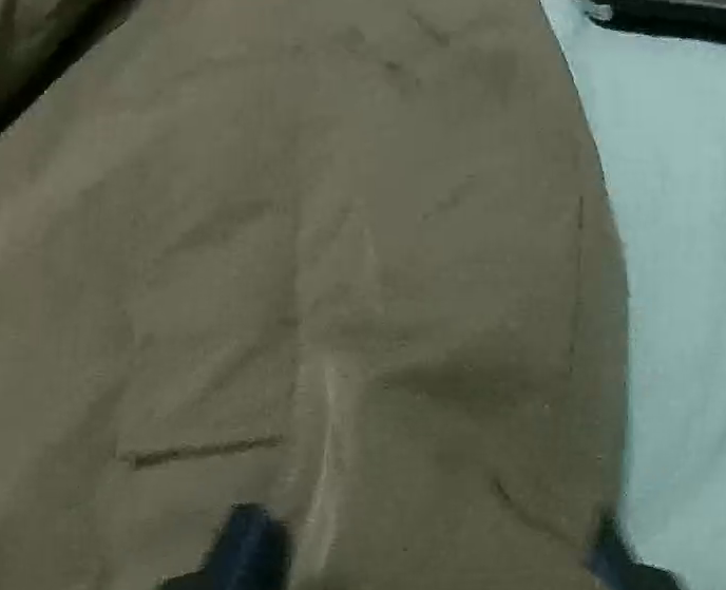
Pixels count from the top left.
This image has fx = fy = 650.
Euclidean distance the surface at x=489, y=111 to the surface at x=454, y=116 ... 0.9cm
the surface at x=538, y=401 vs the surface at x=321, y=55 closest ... the surface at x=538, y=401
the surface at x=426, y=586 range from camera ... 9.6cm
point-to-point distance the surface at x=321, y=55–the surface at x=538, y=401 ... 14.1cm
